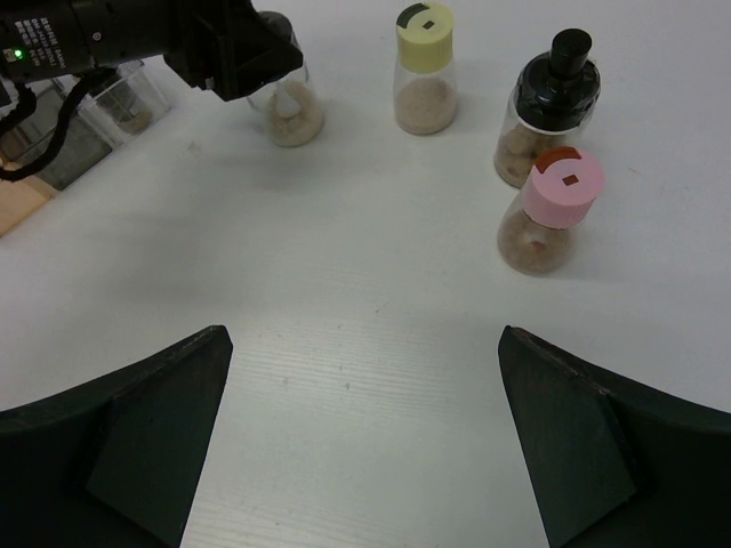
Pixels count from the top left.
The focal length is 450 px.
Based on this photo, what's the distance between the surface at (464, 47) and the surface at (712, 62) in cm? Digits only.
23.9
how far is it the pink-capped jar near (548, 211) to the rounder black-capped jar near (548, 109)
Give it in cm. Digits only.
8.0
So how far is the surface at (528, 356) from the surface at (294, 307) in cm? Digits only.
29.5
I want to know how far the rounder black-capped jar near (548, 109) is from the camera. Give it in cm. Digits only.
31.9
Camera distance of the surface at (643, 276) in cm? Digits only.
36.8
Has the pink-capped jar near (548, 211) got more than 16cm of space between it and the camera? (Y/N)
Y
